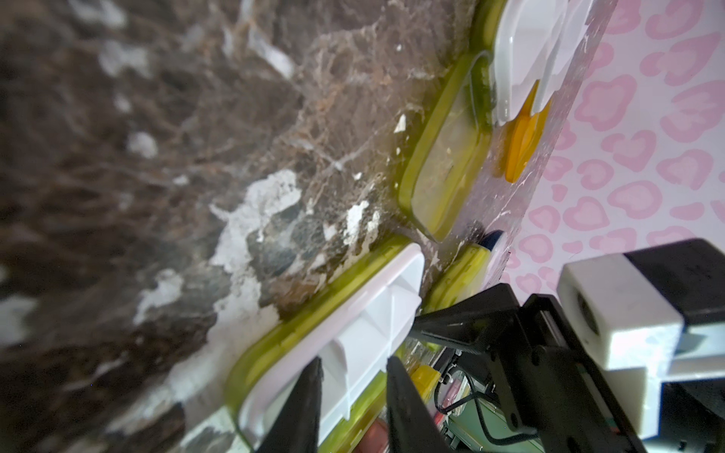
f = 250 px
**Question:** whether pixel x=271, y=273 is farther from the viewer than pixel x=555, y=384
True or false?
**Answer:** false

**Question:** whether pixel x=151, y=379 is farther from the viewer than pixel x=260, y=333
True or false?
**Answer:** false

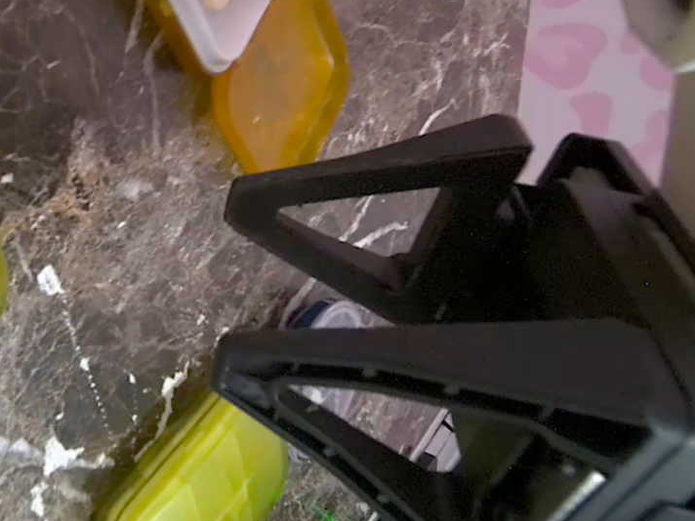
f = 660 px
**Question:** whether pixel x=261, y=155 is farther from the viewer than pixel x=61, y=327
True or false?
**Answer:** true

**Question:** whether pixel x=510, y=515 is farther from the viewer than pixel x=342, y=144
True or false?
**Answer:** false

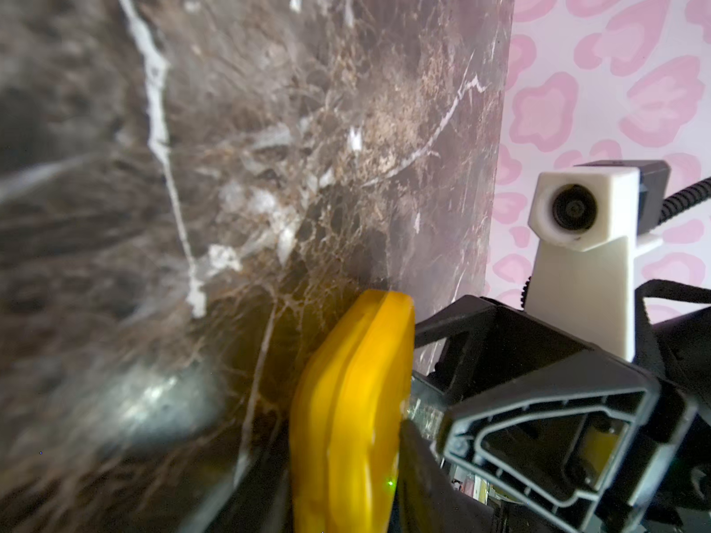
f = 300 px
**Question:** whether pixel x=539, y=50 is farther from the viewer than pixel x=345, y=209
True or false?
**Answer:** true

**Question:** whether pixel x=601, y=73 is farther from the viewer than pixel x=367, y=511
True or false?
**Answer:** true

